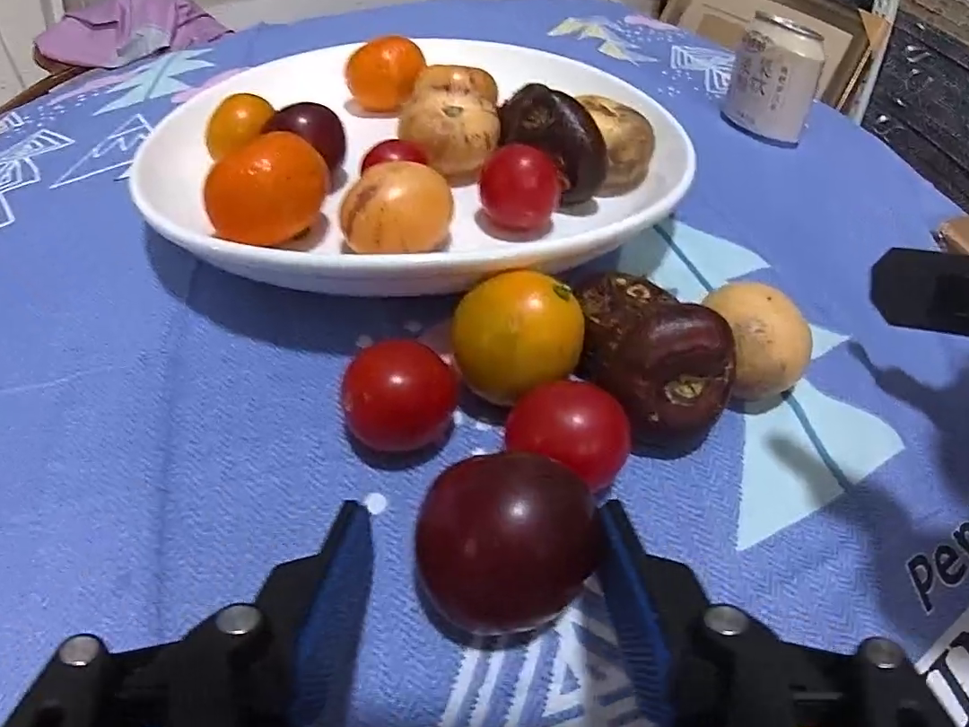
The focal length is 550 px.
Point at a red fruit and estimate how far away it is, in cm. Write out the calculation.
Pixel: (575, 424)
Edge pixels: (518, 401), (628, 454)
Apparent size = √((628 - 518)² + (454 - 401)²) = 122 px
Real size ≈ 3.1 cm
Distance = focal length × real size / apparent size = 550 × 3.1 / 122 = 14.0 cm
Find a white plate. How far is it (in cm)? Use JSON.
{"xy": [171, 166], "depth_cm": 21.1}
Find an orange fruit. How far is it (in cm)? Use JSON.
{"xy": [266, 190], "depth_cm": 16.8}
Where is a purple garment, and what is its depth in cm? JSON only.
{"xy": [126, 28], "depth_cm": 71.7}
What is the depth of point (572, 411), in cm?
13.0
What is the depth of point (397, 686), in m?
0.109
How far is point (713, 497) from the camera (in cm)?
14.6
